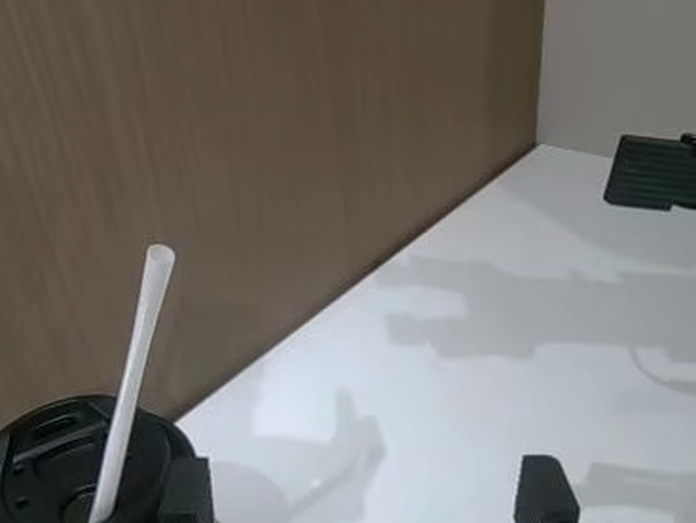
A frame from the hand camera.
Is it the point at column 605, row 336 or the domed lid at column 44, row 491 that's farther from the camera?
The point at column 605, row 336.
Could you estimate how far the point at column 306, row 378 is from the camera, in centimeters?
46.9 centimeters.
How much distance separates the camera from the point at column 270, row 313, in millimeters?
494 millimeters.
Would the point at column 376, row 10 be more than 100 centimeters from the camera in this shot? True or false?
False.
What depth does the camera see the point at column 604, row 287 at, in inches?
21.4 inches.
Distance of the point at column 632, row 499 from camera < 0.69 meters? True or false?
True.
